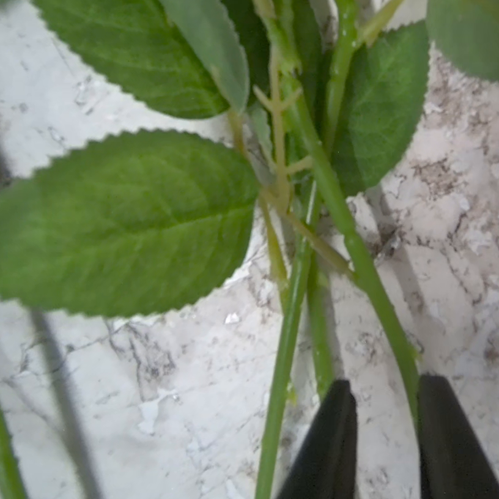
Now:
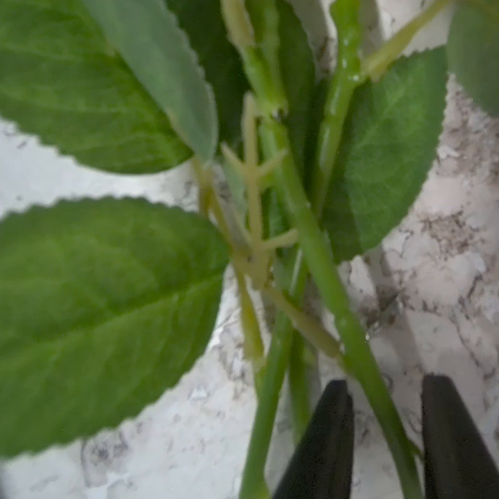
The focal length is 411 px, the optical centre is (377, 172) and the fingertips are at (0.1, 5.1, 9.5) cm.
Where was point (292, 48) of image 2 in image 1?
[303, 21]
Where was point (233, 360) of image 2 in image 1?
[261, 289]
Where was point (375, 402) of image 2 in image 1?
[382, 316]
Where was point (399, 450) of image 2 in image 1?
[403, 360]
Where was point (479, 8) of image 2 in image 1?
out of view
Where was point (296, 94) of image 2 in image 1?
[307, 59]
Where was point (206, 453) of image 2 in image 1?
[240, 371]
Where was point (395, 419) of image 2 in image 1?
[399, 330]
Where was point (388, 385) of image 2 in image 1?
[393, 303]
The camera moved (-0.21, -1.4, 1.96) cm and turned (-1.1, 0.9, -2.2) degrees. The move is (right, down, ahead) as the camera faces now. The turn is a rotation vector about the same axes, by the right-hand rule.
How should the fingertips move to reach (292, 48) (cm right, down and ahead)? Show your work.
In image 1: (303, 21)
Lens distortion: small, but non-square pixels can throw off triangulation
Estimated depth ≈ 7.9 cm
Right of the camera = (x - centre x) × depth / focal length = (292 - 377) × 7.9 / 411 = -1.6 cm
Down from the camera = (y - centre y) × depth / focal length = (48 - 172) × 7.9 / 411 = -2.4 cm
Offset = (right, down, depth) - fingertips = (-1.6, -2.4, 7.9) - (0.1, 5.1, 9.5) = (-1.7, -7.5, -1.6) cm
If I closed now, would that point be between the fingertips? no
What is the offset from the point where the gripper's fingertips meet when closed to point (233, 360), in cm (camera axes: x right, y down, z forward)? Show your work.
In image 1: (261, 289)
Lens distortion: small
Without the rotation = (261, 289) rotated by (1.1, -0.9, 2.2) degrees = (250, 276)
Shift in y = 276 - 360 = -84 px
Pixels from centre = 276 - 172 = 104 px
Depth = (focal length × move down - pixels from centre × move ahead) / shift = (411 × (-1.4) - 104 × 1.96) / (-84) = (-575.4 - 203.84) / (-84) = -779.24 / (-84) = 9.3 cm
Right of the camera ≈ -3.3 cm
Down from the camera ≈ 4.0 cm
Offset = (right, down, depth) - fingertips = (-3.3, 4.0, 9.3) - (0.1, 5.1, 9.5) = (-3.4, -1.1, -0.2) cm
If I closed now, would that point be between the fingertips? maybe
